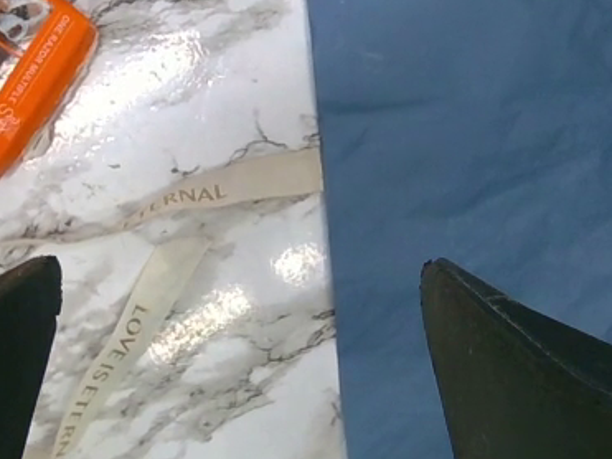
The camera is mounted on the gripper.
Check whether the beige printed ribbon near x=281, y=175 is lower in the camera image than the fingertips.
No.
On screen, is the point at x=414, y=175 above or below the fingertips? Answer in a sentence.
In the image, the point at x=414, y=175 is above the fingertips.
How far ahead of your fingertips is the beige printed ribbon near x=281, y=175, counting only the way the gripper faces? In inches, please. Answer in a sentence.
In the pointing direction, the distance still to close between the jaws and the beige printed ribbon near x=281, y=175 is 6.3 inches.
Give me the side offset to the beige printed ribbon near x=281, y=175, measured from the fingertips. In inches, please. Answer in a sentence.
Lining my fingers up with the beige printed ribbon near x=281, y=175 takes a sideways move of 0.6 inches to the right.
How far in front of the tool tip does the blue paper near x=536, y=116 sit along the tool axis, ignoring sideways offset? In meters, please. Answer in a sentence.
Measured along the approach axis, the fingertips are short of the blue paper near x=536, y=116 by 0.196 meters.
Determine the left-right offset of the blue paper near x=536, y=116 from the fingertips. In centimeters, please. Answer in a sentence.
Laterally, the blue paper near x=536, y=116 lies away from the gripper tips by 16.7 centimeters to the right.
